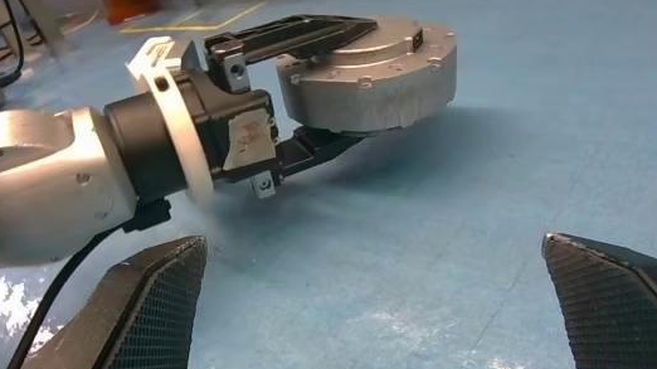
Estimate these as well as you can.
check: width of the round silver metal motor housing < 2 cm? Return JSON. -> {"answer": false}
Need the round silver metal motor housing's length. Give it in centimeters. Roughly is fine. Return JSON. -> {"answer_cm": 9}
